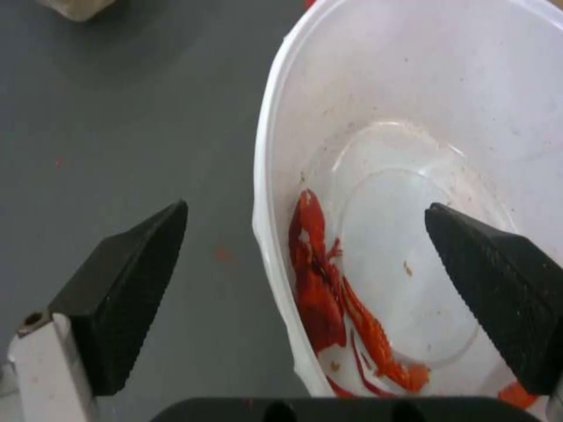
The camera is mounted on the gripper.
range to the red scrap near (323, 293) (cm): 17.4
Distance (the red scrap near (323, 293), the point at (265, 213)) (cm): 7.9
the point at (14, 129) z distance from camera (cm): 21.0
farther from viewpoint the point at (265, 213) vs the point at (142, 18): point at (142, 18)
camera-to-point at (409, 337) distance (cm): 19.4
